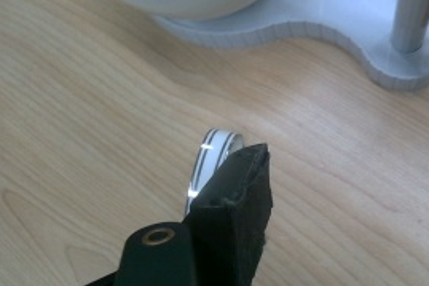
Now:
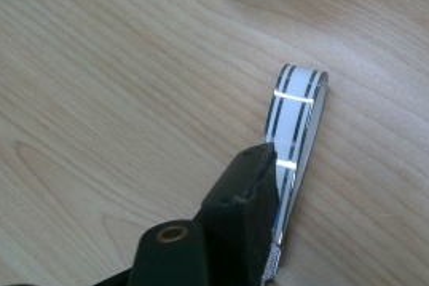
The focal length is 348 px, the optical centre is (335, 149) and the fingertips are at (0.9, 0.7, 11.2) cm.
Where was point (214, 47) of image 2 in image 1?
[165, 117]
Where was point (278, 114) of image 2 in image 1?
[202, 162]
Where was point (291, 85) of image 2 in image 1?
[213, 141]
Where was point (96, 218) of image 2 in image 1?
[60, 248]
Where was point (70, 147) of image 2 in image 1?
[47, 193]
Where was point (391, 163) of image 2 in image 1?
[291, 199]
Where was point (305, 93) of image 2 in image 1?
[222, 146]
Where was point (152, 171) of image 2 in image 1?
[110, 209]
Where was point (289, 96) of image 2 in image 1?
[211, 148]
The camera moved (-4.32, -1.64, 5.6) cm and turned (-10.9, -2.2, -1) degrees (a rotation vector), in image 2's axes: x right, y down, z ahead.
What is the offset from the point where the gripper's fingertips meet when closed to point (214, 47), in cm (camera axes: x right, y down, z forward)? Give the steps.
Same point in image 1: (165, 117)
Lens distortion: small
Without the rotation = (165, 117) rotated by (10.9, 2.2, 1) degrees = (177, 46)
Shift in x = 177 - 214 = -37 px
Pixels from centre = 177 - 335 = -158 px
Depth = (focal length * move right - pixels from centre * move ahead) / shift = (348 * (-4.32) - (-158) * 5.6) / (-37) = (-1503.36 - (-884.8)) / (-37) = -618.56 / (-37) = 16.7 cm
Right of the camera = (x - centre x) * depth / focal length = (214 - 335) * 16.7 / 348 = -5.8 cm
Down from the camera = (y - centre y) * depth / focal length = (47 - 149) * 16.7 / 348 = -4.9 cm
Offset = (right, down, depth) - fingertips = (-5.8, -4.9, 16.7) - (0.9, 0.7, 11.2) = (-6.7, -5.6, 5.5) cm
Between the fingers? no
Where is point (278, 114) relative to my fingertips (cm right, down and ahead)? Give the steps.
Same point in image 1: (202, 162)
Lens distortion: small
Without the rotation = (202, 162) rotated by (10.9, 2.2, 1) degrees = (216, 93)
Shift in x = 216 - 278 = -62 px
Pixels from centre = 216 - 335 = -119 px
Depth = (focal length * move right - pixels from centre * move ahead) / shift = (348 * (-4.32) - (-119) * 5.6) / (-62) = (-1503.36 - (-666.4)) / (-62) = -836.96 / (-62) = 13.5 cm
Right of the camera = (x - centre x) * depth / focal length = (278 - 335) * 13.5 / 348 = -2.2 cm
Down from the camera = (y - centre y) * depth / focal length = (114 - 149) * 13.5 / 348 = -1.4 cm
Offset = (right, down, depth) - fingertips = (-2.2, -1.4, 13.5) - (0.9, 0.7, 11.2) = (-3.1, -2.1, 2.3) cm
Between the fingers? no
